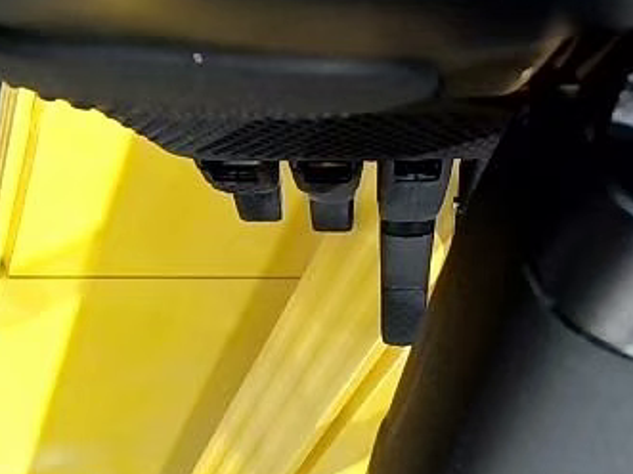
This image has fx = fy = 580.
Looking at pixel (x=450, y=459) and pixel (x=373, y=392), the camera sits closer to pixel (x=450, y=459).
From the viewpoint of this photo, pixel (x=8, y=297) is 62.2 cm away.
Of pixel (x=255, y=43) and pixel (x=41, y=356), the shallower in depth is pixel (x=255, y=43).
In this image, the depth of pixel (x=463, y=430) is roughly 5.8 cm.
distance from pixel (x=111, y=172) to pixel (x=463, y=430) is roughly 56.7 cm
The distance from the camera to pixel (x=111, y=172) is 58.0 cm.
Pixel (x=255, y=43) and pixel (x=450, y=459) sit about 4.6 cm from each other.
